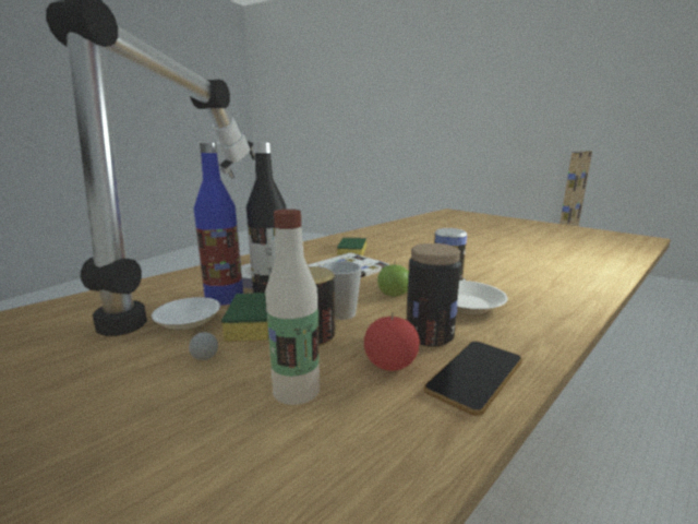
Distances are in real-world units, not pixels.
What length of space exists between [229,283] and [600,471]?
140.5 centimetres

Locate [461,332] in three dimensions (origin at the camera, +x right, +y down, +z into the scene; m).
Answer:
(0.188, 0.117, 0.639)

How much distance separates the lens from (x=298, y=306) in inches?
16.84

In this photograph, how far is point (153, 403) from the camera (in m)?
0.468

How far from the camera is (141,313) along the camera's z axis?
0.649 meters

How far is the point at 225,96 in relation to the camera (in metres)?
0.846

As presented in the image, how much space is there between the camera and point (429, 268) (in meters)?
0.554

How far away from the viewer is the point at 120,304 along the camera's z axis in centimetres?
62.9

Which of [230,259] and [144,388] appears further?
[230,259]

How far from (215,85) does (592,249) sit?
109.3 centimetres

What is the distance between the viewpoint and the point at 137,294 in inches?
31.46

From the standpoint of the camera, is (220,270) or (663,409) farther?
(663,409)

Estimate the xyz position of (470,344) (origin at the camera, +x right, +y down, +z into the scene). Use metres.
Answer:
(0.186, 0.126, 0.585)

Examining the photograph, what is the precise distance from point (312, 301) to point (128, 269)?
1.206 ft

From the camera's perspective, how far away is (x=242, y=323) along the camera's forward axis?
0.602 metres

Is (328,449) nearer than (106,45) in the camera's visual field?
Yes

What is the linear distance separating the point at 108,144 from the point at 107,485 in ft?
1.534
